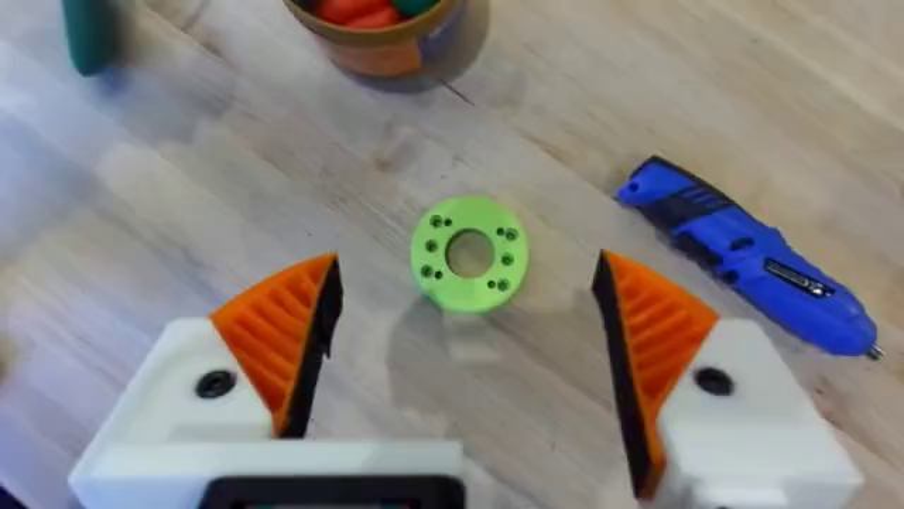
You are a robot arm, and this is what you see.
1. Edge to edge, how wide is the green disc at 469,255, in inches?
3.4 in
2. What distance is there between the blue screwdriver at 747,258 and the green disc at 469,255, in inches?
7.9 in
